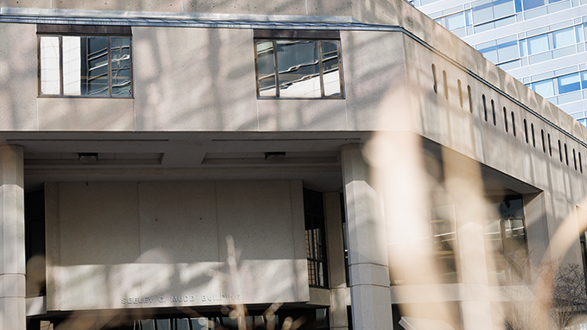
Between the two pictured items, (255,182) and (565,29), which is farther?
(565,29)

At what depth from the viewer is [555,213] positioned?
3485cm

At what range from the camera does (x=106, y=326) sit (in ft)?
91.3

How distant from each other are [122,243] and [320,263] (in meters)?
7.05

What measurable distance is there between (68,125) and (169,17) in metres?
4.09

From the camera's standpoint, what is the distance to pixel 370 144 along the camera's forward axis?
25.2 meters

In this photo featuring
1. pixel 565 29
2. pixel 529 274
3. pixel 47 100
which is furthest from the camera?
pixel 565 29

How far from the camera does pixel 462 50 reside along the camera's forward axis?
104 ft

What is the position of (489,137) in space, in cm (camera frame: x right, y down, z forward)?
(639, -89, 2954)

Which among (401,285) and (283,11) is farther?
(401,285)

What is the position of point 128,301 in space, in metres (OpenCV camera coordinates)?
(-4.83, 3.99, 26.39)

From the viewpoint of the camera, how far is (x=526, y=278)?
3185 cm

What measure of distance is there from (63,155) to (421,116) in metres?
9.89

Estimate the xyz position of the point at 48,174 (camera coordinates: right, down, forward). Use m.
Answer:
(-7.14, 0.29, 26.33)

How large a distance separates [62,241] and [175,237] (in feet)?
11.0

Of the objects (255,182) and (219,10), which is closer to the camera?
(219,10)

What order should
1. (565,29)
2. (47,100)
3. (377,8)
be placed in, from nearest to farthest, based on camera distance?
(47,100)
(377,8)
(565,29)

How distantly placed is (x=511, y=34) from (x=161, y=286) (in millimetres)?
56033

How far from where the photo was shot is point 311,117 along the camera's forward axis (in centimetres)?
2394

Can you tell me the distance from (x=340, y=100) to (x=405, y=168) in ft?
11.3

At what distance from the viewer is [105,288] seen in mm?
26390

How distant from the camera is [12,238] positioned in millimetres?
22438

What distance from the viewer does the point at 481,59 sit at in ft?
108
